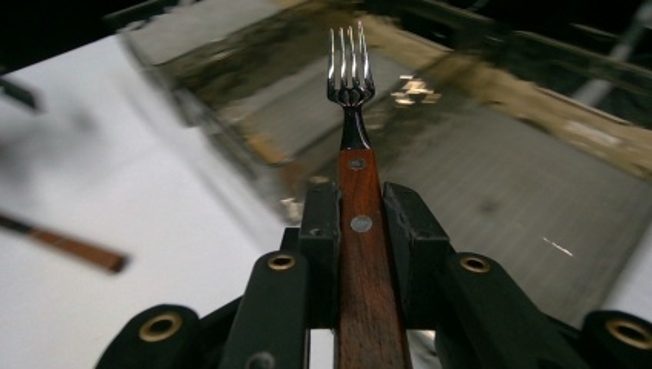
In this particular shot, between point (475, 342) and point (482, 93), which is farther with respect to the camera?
point (482, 93)

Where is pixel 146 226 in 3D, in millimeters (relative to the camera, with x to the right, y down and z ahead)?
(-155, 36, 288)

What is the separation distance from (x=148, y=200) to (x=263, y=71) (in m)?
0.181

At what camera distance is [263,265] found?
0.069m

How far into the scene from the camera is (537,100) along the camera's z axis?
31.4cm

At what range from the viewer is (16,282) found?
26.6 cm

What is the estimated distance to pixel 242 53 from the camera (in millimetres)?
348

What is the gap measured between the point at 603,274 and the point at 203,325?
0.273m

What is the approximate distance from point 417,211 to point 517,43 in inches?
11.75

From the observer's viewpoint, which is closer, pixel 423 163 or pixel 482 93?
pixel 423 163

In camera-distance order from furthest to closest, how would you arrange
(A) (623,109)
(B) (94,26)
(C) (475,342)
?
(B) (94,26)
(A) (623,109)
(C) (475,342)

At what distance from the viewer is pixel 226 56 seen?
0.340m

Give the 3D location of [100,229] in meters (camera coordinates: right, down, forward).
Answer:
(-0.197, 0.040, 0.291)

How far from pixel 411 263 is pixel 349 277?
1.5 centimetres

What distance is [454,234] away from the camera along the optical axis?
257mm

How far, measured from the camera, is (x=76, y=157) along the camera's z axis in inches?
13.88

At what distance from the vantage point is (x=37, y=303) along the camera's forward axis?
25.2 centimetres
